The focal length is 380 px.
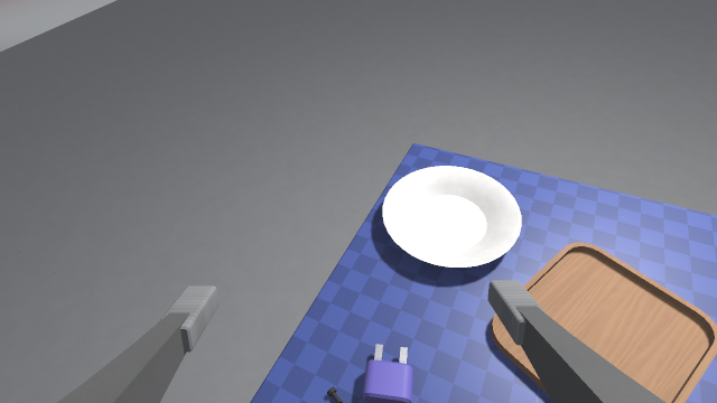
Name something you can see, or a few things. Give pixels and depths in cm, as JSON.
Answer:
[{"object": "plate", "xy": [452, 216], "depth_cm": 45.6}, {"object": "bolt", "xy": [334, 394], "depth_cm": 32.8}, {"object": "tray", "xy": [620, 321], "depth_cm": 35.5}, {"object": "charger", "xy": [388, 378], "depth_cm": 31.7}]

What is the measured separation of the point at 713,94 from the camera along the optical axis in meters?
2.160

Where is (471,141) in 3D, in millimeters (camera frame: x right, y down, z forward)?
(597, -318, 2040)

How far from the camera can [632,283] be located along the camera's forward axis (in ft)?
1.248

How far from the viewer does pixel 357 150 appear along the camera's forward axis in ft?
6.764

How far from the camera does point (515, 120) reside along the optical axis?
7.011ft

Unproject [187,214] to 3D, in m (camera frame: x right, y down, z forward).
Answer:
(-0.814, 0.061, 1.831)

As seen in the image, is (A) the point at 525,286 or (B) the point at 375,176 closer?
(A) the point at 525,286

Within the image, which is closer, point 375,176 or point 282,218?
point 282,218

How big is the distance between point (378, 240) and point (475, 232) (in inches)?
4.38

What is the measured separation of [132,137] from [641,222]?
2553 millimetres

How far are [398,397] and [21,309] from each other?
6.122 feet

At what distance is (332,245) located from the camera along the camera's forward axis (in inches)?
64.41

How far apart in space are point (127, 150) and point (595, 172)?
8.183 feet

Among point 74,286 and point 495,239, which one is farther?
point 74,286

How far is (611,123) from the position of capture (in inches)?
80.82

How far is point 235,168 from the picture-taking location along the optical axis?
2037 mm

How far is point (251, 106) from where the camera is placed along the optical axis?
2.445m
